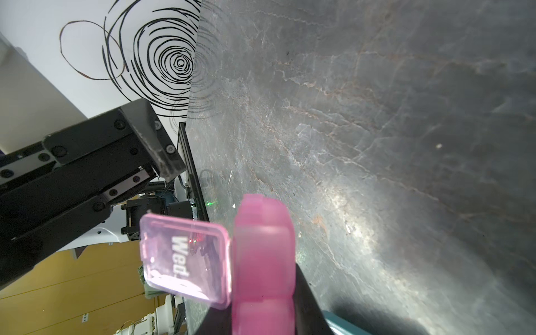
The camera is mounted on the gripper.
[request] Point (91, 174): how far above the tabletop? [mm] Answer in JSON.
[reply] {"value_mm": 156}
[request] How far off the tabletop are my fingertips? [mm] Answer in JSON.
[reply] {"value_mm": 74}
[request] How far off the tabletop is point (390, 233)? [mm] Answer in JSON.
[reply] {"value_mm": 0}
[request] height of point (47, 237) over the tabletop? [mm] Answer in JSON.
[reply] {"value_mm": 180}
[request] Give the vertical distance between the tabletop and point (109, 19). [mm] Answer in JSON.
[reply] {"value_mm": 167}
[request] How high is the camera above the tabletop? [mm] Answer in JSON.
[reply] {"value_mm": 124}
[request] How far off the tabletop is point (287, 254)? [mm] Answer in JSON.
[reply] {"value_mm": 83}
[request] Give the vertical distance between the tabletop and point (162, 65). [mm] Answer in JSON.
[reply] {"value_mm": 61}
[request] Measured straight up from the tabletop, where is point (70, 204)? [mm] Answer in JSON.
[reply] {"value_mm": 169}
